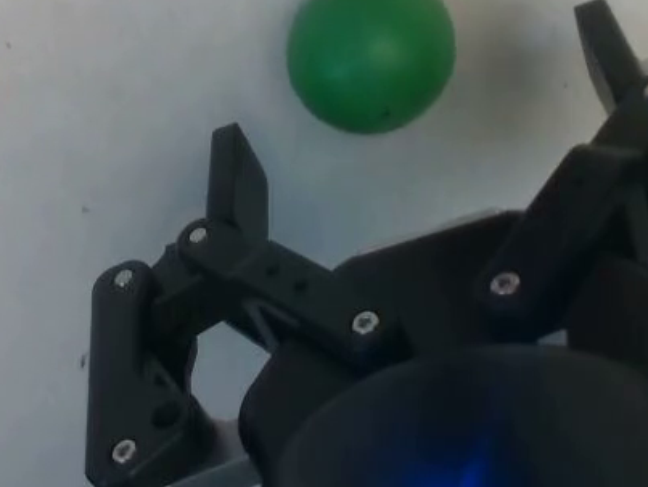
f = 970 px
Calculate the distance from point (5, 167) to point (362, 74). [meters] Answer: 0.129 meters
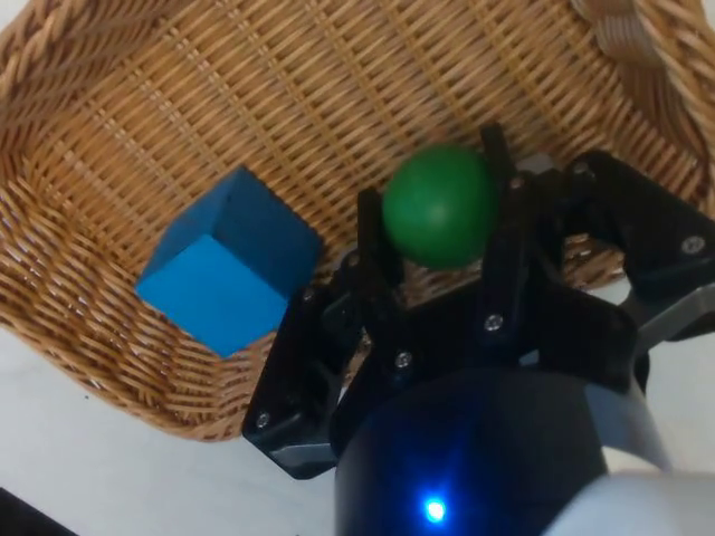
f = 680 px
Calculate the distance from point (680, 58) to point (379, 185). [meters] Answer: 0.129 meters
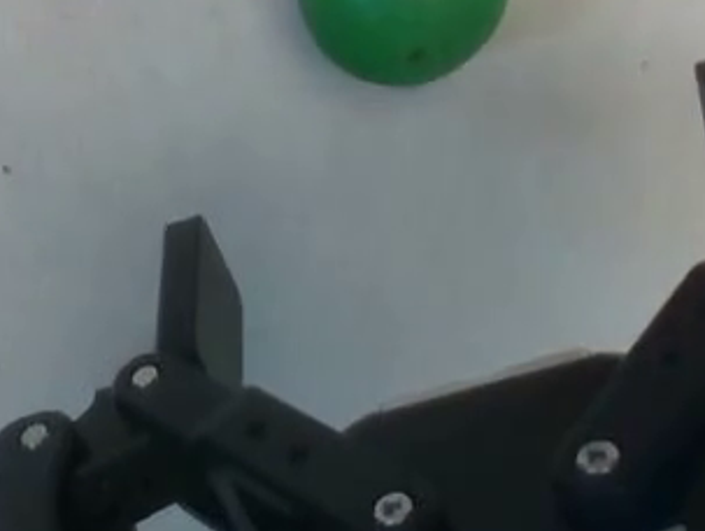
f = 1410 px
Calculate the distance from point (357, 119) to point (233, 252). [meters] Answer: 0.050 meters
